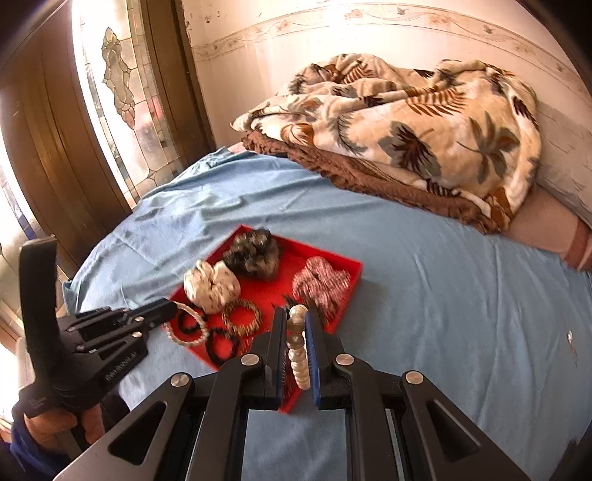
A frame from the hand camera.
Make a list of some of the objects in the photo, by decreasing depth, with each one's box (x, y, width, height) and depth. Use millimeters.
red tray: [171, 225, 192, 188]; 342 mm
red white scrunchie: [292, 256, 59, 66]; 321 mm
white spotted scrunchie: [184, 260, 57, 54]; 320 mm
brown beaded bracelet: [222, 299, 40, 38]; 294 mm
black hair tie: [205, 327, 34, 40]; 266 mm

